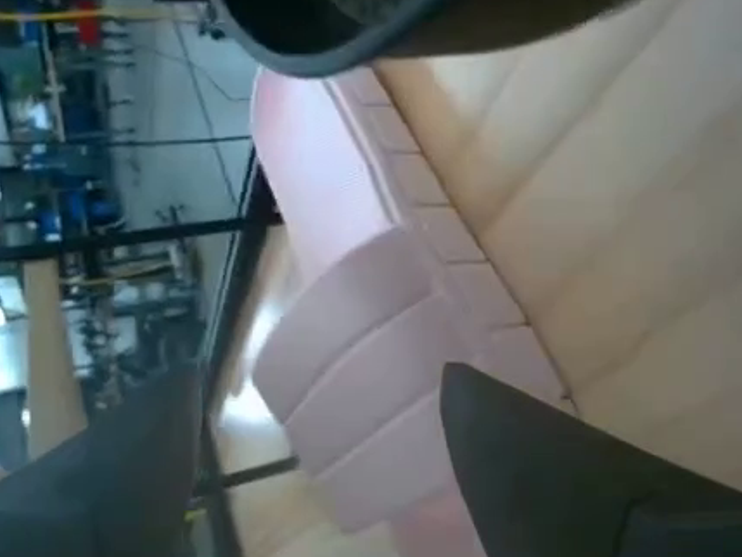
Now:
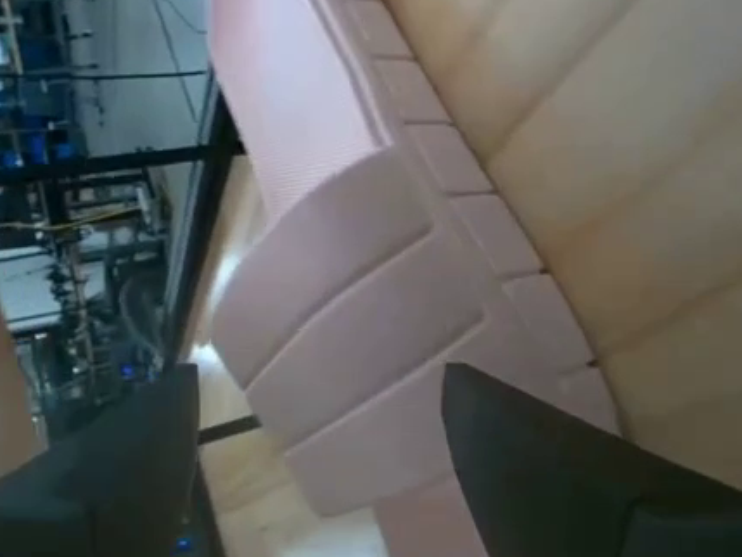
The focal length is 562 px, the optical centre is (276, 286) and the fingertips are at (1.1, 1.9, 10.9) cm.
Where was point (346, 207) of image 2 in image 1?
[366, 273]
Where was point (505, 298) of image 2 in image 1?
[492, 342]
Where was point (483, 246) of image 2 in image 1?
[475, 304]
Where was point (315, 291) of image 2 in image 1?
[340, 339]
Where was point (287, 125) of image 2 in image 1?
[317, 203]
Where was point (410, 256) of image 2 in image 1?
[415, 312]
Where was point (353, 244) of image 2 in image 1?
[371, 302]
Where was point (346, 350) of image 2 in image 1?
[364, 385]
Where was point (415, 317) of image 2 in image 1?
[420, 358]
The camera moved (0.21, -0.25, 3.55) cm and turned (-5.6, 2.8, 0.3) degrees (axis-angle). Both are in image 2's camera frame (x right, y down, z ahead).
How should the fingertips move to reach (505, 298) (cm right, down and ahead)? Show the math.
Match in image 1: (492, 342)
Lens distortion: small
With the camera's turn undone = (492, 342) rotated by (5.6, -2.8, -0.3) degrees = (460, 285)
Disparity in x = 460 - 505 = -45 px
Pixels from centre = 460 - 276 = 184 px
Depth = (focal length × move right - pixels from centre × move ahead) / disparity = (562 × 0.21 - 184 × 3.55) / (-45) = (118.02 - 653.2) / (-45) = -535.18 / (-45) = 11.9 cm
Right of the camera = (x - centre x) × depth / focal length = (505 - 276) × 11.9 / 562 = 4.8 cm
Down from the camera = (y - centre y) × depth / focal length = (298 - 286) × 11.9 / 562 = 0.3 cm
Offset = (right, down, depth) - fingertips = (4.8, 0.3, 11.9) - (1.1, 1.9, 10.9) = (3.7, -1.6, 1.0) cm
If I closed now, would that point be between the fingertips? maybe
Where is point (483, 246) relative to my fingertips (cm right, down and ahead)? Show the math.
Match in image 1: (475, 304)
Lens distortion: small
With the camera's turn undone = (475, 304) rotated by (5.6, -2.8, -0.3) degrees = (445, 248)
Disparity in x = 445 - 483 = -38 px
Pixels from centre = 445 - 276 = 169 px
Depth = (focal length × move right - pixels from centre × move ahead) / disparity = (562 × 0.21 - 169 × 3.55) / (-38) = (118.02 - 599.95) / (-38) = -481.93 / (-38) = 12.7 cm
Right of the camera = (x - centre x) × depth / focal length = (483 - 276) × 12.7 / 562 = 4.7 cm
Down from the camera = (y - centre y) × depth / focal length = (246 - 286) × 12.7 / 562 = -0.9 cm
Offset = (right, down, depth) - fingertips = (4.7, -0.9, 12.7) - (1.1, 1.9, 10.9) = (3.6, -2.8, 1.8) cm
If I closed now, would that point be between the fingertips? no
